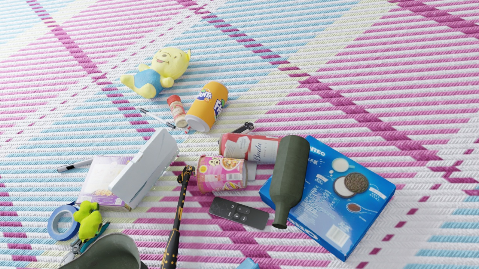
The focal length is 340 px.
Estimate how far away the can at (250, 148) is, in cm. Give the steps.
Edges: (218, 143), (277, 151)
Real span ≈ 14.9 cm
Span in the image = √((277 − 218)² + (151 − 143)²) = 60 px
Distance from the camera = focal length × real span ÷ span in the image = 340 × 14.9 ÷ 60 = 84.4 cm
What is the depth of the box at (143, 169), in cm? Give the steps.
Edges: (171, 135), (119, 198)
Real span ≈ 20.6 cm
Span in the image = √((171 − 119)² + (198 − 135)²) = 82 px
Distance from the camera = focal length × real span ÷ span in the image = 340 × 20.6 ÷ 82 = 85.4 cm
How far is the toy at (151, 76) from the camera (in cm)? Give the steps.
Edges: (131, 89), (190, 50)
Real span ≈ 22.7 cm
Span in the image = √((190 − 131)² + (89 − 50)²) = 71 px
Distance from the camera = focal length × real span ÷ span in the image = 340 × 22.7 ÷ 71 = 108.7 cm
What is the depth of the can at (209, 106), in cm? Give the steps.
Edges: (222, 83), (193, 129)
Real span ≈ 15.5 cm
Span in the image = √((222 − 193)² + (129 − 83)²) = 54 px
Distance from the camera = focal length × real span ÷ span in the image = 340 × 15.5 ÷ 54 = 97.6 cm
